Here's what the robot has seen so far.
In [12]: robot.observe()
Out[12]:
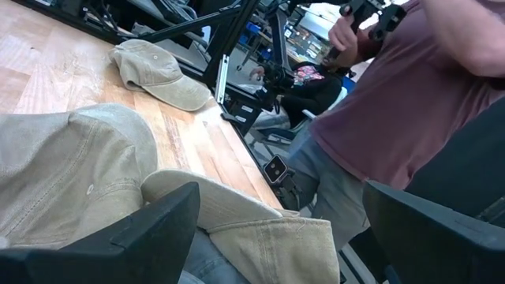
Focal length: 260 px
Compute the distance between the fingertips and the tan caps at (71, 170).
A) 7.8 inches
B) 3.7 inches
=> A
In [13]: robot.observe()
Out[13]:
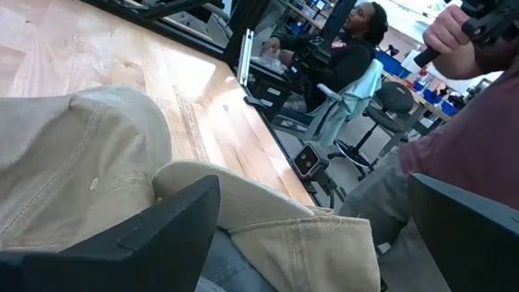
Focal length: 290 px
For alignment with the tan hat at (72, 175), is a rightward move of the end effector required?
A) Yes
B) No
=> B
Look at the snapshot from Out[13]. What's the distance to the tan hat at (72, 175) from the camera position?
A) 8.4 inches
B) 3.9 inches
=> A
